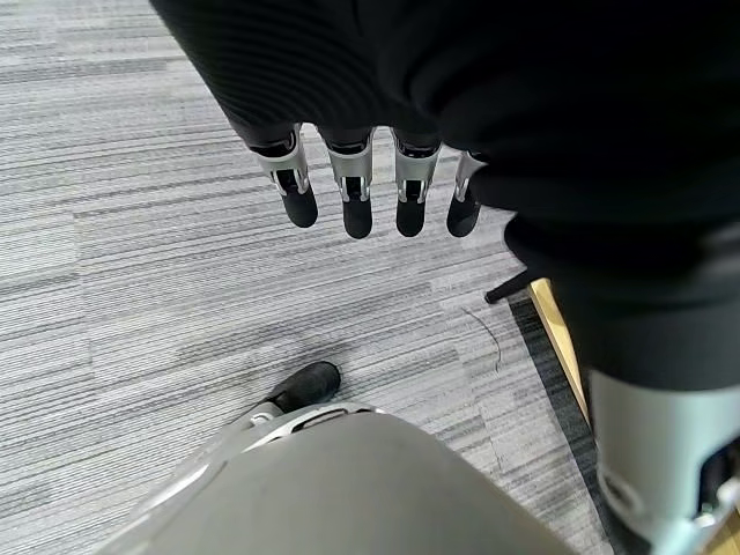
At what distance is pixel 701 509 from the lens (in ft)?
0.22

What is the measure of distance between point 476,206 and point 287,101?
0.11 meters

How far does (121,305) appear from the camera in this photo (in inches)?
20.78

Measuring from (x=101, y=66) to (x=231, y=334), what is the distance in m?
0.55

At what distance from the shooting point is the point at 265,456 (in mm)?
131

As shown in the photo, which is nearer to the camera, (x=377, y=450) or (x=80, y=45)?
(x=377, y=450)

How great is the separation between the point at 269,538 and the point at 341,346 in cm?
49.3

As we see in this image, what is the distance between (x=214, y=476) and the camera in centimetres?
13.3

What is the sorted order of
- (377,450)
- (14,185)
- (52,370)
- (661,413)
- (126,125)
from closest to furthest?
(661,413)
(377,450)
(52,370)
(14,185)
(126,125)

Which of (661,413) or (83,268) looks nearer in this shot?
(661,413)

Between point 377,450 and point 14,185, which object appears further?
point 14,185

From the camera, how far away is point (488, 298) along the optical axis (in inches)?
26.11

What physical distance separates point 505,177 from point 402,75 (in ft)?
0.08

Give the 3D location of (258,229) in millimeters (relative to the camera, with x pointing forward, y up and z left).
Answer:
(609, 116, 201)

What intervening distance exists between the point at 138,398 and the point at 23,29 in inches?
27.71

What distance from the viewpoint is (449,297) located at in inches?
25.55

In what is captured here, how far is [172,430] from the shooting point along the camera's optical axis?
49.6 centimetres

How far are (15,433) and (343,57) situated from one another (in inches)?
25.16

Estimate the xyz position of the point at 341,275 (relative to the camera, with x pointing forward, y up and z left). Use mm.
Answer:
(617, 39, 62)

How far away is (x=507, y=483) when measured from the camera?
0.57 metres

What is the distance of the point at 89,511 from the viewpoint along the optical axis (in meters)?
0.45

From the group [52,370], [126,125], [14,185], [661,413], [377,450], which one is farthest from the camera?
[126,125]

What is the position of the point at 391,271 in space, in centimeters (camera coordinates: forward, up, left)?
(64.0, 4.8, -2.4)
